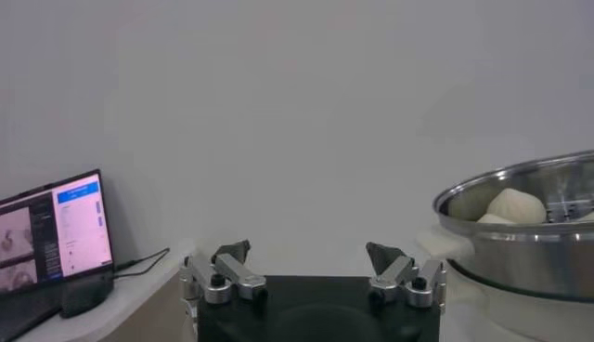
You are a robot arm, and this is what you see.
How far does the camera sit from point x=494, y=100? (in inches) Approximately 26.2 inches
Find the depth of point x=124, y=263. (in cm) Approximately 77.8 centimetres
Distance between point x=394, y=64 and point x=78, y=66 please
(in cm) Approximately 77.3 centimetres
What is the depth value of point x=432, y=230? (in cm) Approximately 41.0 centimetres
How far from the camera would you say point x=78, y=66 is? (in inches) Approximately 29.9 inches
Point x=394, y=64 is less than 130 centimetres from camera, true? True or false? True
